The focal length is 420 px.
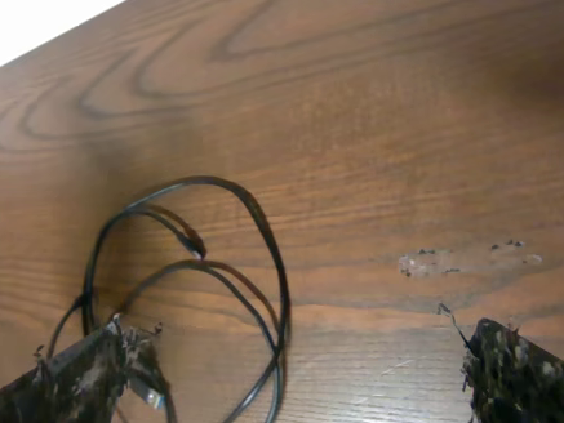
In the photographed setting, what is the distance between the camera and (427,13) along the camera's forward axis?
290 millimetres

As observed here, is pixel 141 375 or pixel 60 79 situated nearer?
pixel 141 375

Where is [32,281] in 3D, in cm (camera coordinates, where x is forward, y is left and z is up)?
(47.1, 28.3, -8.0)

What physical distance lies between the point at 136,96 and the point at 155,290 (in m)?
0.200

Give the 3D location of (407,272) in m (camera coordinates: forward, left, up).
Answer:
(0.273, -0.082, -0.040)

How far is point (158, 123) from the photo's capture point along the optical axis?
0.407 meters

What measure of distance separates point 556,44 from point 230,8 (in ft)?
0.865

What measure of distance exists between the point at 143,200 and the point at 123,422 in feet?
0.671

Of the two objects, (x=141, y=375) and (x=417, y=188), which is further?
(x=141, y=375)

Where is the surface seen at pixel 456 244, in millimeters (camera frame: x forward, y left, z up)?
(261, -109, -21)

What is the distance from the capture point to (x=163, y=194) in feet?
1.280

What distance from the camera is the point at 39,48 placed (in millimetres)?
531

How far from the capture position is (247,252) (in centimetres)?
33.6

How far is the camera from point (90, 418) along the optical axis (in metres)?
0.081

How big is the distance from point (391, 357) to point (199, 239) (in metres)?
0.184

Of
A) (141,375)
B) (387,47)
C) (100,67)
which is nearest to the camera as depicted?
(387,47)

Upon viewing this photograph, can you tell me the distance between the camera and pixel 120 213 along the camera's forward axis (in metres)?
0.415

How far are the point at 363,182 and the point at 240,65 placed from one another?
0.520 feet

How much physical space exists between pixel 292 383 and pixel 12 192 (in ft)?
1.416

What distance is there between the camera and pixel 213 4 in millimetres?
392

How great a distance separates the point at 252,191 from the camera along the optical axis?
13.47 inches

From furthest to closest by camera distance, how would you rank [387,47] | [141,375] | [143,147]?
[143,147] → [141,375] → [387,47]

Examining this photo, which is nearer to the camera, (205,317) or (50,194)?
(205,317)
